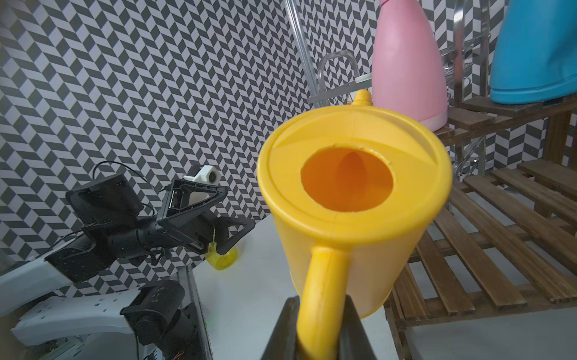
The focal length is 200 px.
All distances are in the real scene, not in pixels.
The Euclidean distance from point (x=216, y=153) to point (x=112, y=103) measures 0.280 metres.
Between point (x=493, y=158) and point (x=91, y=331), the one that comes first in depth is point (x=91, y=331).
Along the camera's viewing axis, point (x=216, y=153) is 0.699 metres out.
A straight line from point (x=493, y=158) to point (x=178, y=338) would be 0.801 metres long.
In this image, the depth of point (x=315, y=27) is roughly 0.709 metres.
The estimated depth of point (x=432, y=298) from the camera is 0.211 metres.
